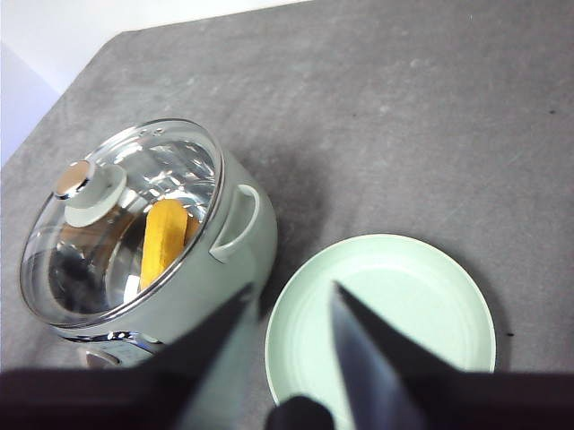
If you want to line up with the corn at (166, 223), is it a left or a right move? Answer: Left.
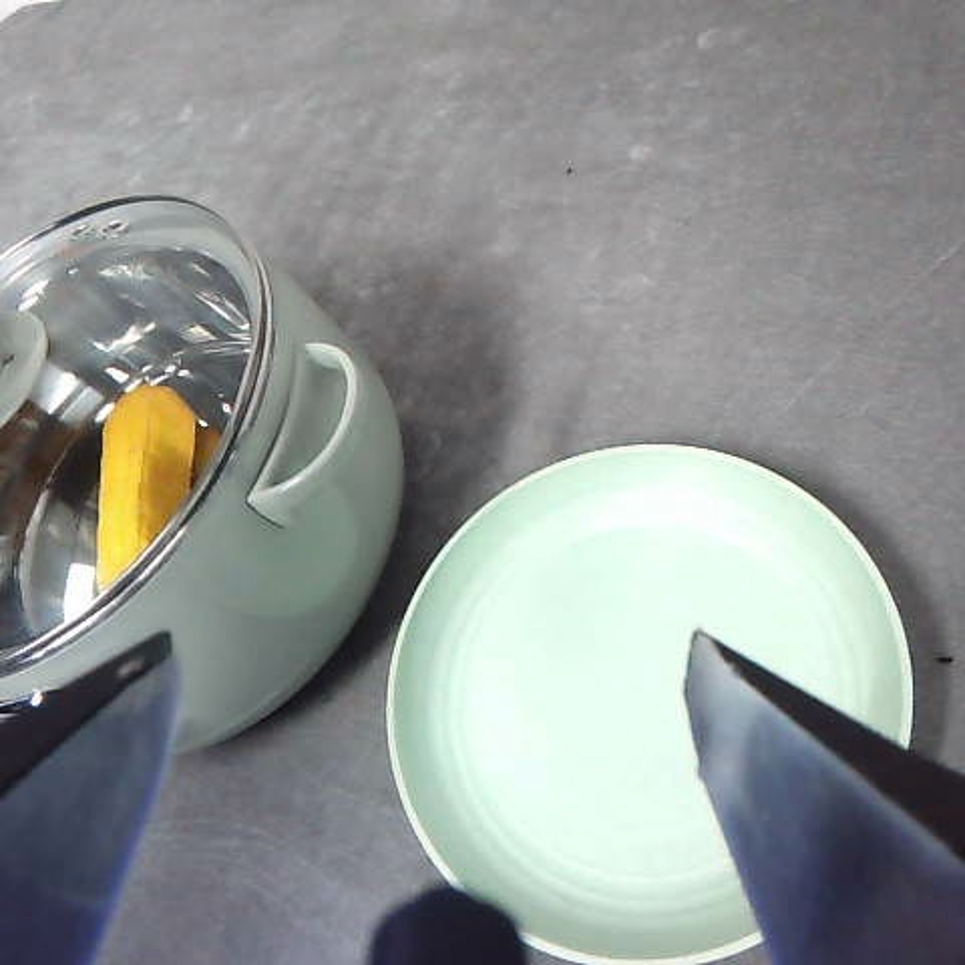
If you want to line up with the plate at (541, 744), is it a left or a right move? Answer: Right.
